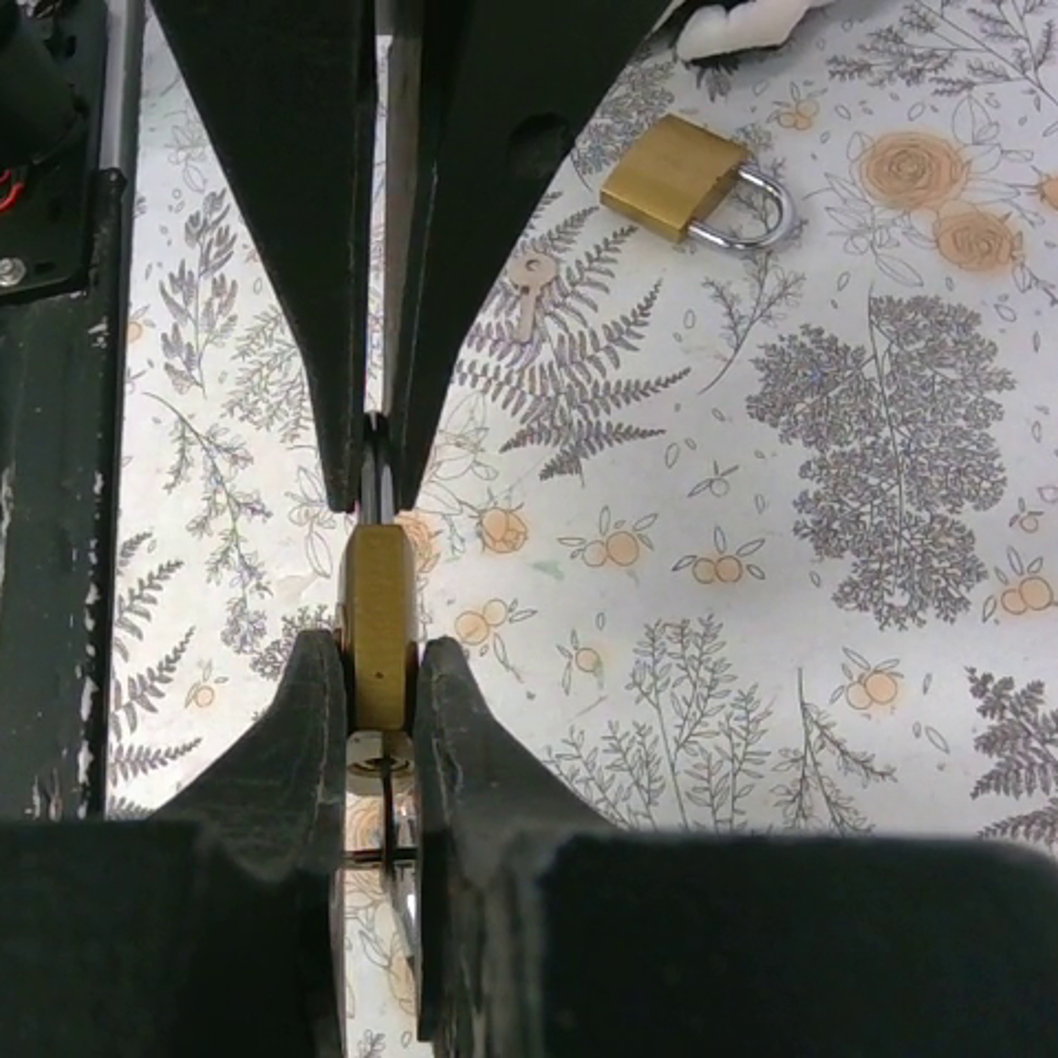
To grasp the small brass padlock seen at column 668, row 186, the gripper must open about 1.7 inches.
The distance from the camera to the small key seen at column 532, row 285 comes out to 15.4 inches.
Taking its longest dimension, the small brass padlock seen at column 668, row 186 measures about 2.8 inches.
